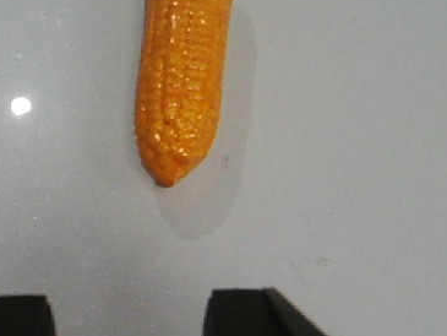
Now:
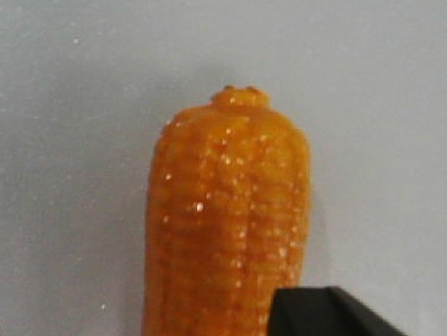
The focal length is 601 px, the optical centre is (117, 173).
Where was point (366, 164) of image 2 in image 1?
out of view
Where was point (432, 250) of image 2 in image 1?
[321, 36]
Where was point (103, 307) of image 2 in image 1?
[116, 69]
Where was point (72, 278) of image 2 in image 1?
[98, 54]
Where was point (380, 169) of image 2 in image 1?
out of view
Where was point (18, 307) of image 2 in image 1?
[62, 69]
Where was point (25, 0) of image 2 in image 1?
out of view
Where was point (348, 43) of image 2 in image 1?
out of view
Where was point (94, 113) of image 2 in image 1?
out of view
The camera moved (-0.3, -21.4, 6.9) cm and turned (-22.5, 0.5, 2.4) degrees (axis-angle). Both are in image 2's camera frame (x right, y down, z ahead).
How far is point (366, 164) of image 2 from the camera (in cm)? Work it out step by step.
In image 1: out of view, so can't triangulate
Depth by eye ≈ 19.6 cm
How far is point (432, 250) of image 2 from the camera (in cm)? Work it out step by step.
In image 1: (321, 36)
Lens distortion: small
With the camera's turn undone = (321, 36) rotated by (22.5, -0.5, -2.4) degrees = (342, -263)
Shift in y = -263 - 250 = -513 px
Pixels from centre = -263 - 173 = -436 px
Depth = (focal length × move down - pixels from centre × move ahead) / shift = (601 × (-21.4) - (-436) × 6.9) / (-513) = (-12861.4 - (-3008.4)) / (-513) = -9853 / (-513) = 19.2 cm
